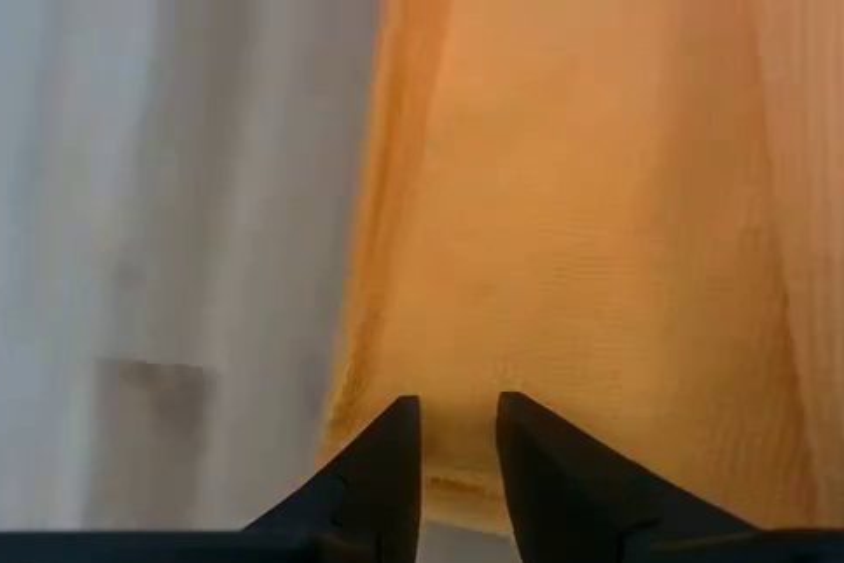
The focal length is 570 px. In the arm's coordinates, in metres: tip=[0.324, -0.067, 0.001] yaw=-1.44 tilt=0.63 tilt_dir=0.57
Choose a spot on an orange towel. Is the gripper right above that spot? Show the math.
Orange towel: pixel (656, 245)
Spot straight below the gripper: (461, 420)
Gap right in the image ≈ 0.040 m
Gap up in the image ≈ 0.033 m
Image right, in the arm's axes = (cos(yaw), sin(yaw)) = (cos(-1.44), sin(-1.44)) = (0.130, -0.991)
Image up, in the arm's axes = (-sin(yaw), cos(yaw)) = (0.991, 0.130)
Move = gap right × image right + gap up × image up = 0.040 × (0.130, -0.991) + 0.033 × (0.991, 0.130) = (0.038, -0.035) m
New position = tip + move = (0.324, -0.067) + (0.038, -0.035) = (0.362, -0.102) m
Distance to move = √(0.038² + (-0.035)²) = 0.052 m
Lined up (within 0.02 m)? 0.052 ≥ 0.02, so no
